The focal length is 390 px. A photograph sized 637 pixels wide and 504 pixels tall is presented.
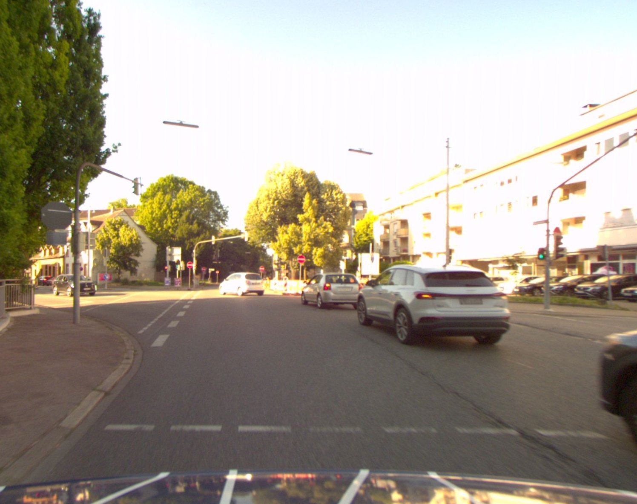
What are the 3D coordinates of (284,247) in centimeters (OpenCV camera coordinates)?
(-451, -62, 4891)

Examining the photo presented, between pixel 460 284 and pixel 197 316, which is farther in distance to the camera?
pixel 197 316

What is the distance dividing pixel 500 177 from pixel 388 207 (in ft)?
85.5

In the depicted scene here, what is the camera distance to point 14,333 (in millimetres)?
8751

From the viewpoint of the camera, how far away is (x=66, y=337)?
847cm

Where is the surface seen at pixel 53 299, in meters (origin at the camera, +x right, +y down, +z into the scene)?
(-17.68, 3.10, 22.70)

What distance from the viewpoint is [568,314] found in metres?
20.6

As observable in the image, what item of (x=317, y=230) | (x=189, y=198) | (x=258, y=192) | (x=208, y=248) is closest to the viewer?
(x=317, y=230)

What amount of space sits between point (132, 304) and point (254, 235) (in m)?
38.5

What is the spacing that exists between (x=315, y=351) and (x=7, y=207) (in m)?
8.82

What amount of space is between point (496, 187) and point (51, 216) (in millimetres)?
43478

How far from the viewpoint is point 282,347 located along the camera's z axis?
876cm

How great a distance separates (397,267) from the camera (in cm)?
5750

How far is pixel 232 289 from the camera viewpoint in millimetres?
25865

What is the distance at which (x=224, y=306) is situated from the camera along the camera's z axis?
17.8 meters

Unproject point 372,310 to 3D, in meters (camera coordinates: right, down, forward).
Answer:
(1.20, 1.42, 9.78)

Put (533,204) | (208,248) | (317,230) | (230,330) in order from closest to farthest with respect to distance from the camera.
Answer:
(230,330)
(533,204)
(317,230)
(208,248)

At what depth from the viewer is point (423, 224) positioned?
192ft

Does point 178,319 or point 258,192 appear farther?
point 258,192

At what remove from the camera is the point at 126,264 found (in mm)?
52717

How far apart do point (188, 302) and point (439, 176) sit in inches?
1778

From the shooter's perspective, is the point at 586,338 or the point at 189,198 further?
the point at 189,198

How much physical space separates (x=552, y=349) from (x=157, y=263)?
58.8 meters
